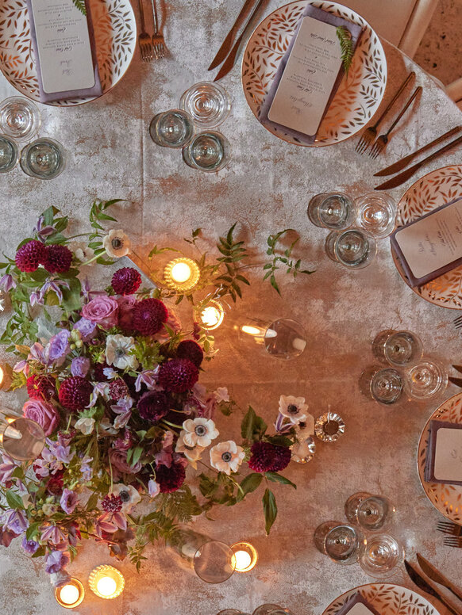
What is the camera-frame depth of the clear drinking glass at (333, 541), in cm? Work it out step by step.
Opposite edges: (313, 540), (359, 540)
True size parallel to the image plane ≈ 10.6 cm
Size in pixels = 359 - 313 = 46 px
Focal length ≈ 900 px
Depth = focal length · true size / size in pixels = 900 · 10.6 / 46 = 207.4 cm
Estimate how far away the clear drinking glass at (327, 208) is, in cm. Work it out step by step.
Opposite edges: (307, 210), (352, 210)
True size parallel to the image plane ≈ 10.2 cm
Size in pixels = 352 - 307 = 45 px
Depth = focal length · true size / size in pixels = 900 · 10.2 / 45 = 204.0 cm
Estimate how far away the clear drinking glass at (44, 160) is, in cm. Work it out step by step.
Opposite edges: (19, 159), (63, 159)
True size parallel to the image plane ≈ 9.9 cm
Size in pixels = 63 - 19 = 44 px
Depth = focal length · true size / size in pixels = 900 · 9.9 / 44 = 202.5 cm
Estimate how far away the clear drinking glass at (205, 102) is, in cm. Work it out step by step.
Opposite edges: (192, 85), (223, 121)
True size parallel to the image plane ≈ 10.8 cm
Size in pixels = √((223 - 192)² + (121 - 85)²) = 48 px
Depth = focal length · true size / size in pixels = 900 · 10.8 / 48 = 202.5 cm
